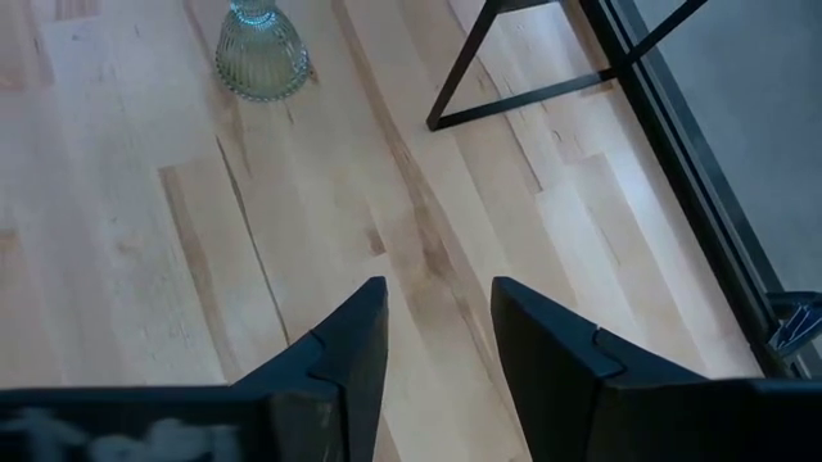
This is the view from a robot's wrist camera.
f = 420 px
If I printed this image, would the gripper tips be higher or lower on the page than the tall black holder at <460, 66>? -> Lower
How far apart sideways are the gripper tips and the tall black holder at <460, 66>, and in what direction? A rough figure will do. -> Right: 2 cm
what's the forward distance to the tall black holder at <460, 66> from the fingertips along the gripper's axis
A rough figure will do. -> 18 cm
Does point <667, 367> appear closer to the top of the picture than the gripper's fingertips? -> No
